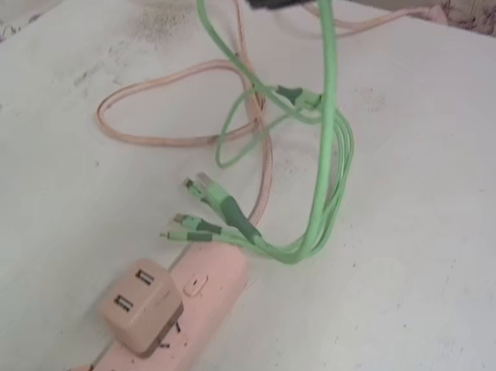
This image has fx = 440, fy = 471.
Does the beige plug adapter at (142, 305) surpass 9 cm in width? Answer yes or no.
no
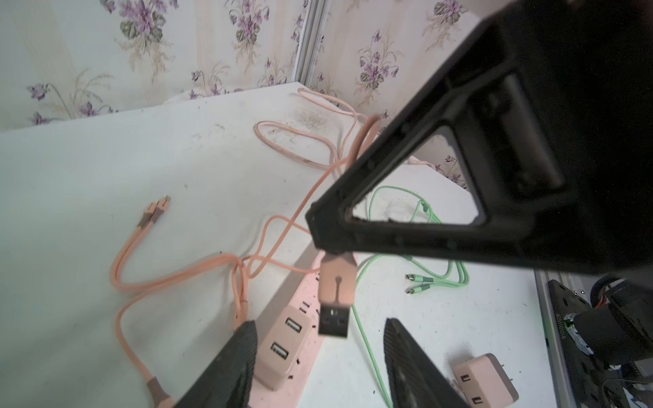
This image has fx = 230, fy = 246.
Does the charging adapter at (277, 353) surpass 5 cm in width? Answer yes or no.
no
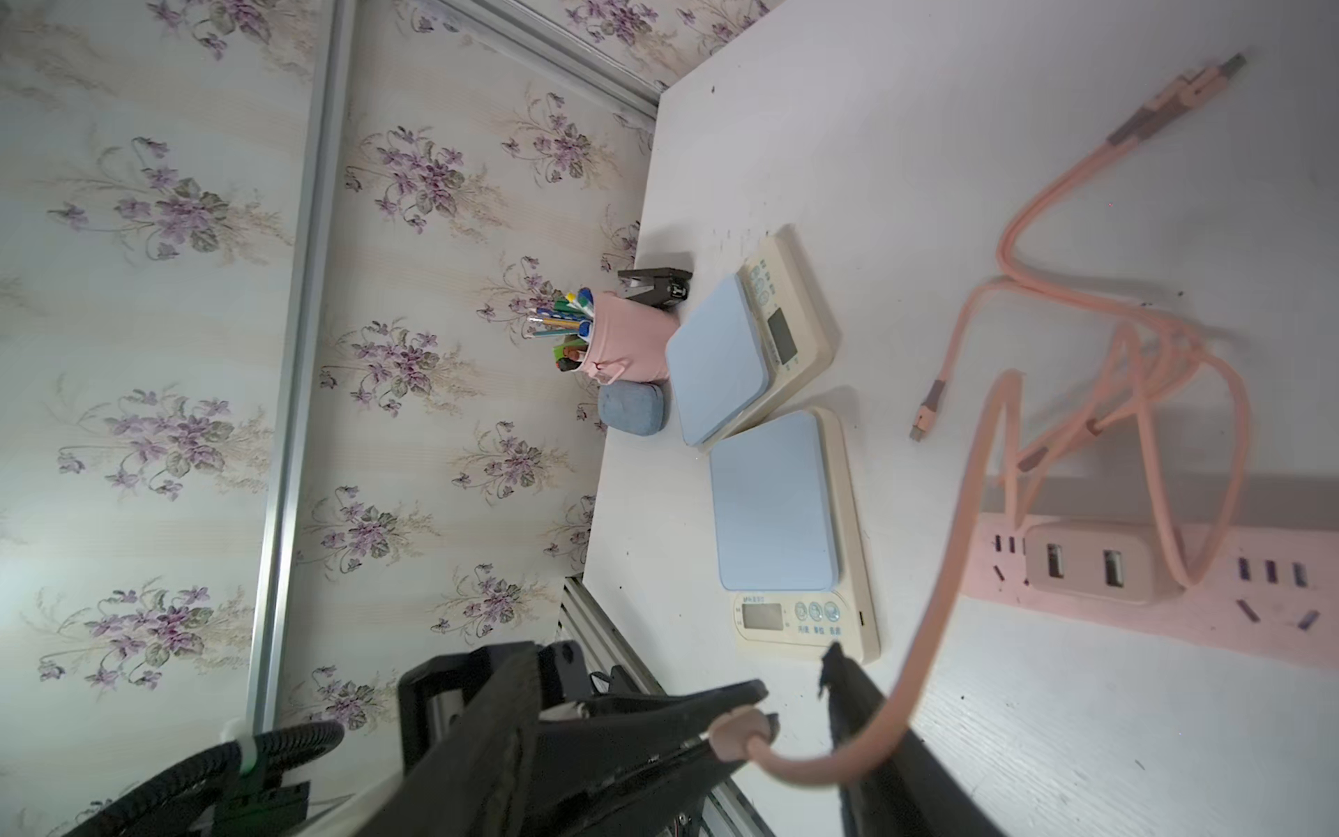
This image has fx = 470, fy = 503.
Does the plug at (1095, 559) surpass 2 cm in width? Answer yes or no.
yes
